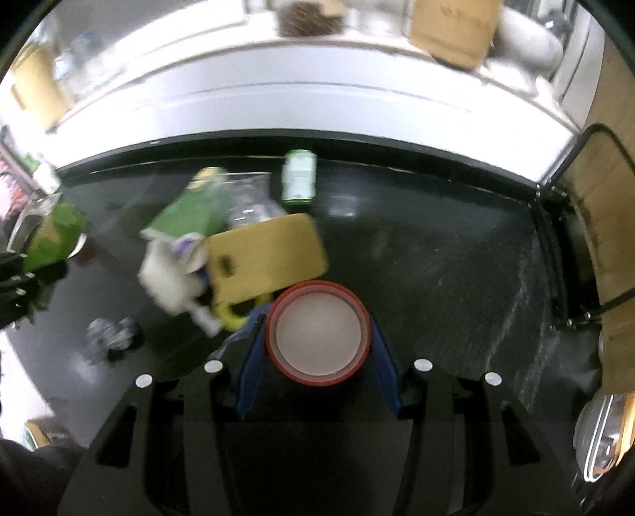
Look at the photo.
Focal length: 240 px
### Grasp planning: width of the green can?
about 0.043 meters

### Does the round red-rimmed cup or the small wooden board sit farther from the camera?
the small wooden board

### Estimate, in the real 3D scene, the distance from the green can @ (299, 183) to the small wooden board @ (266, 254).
about 0.110 meters

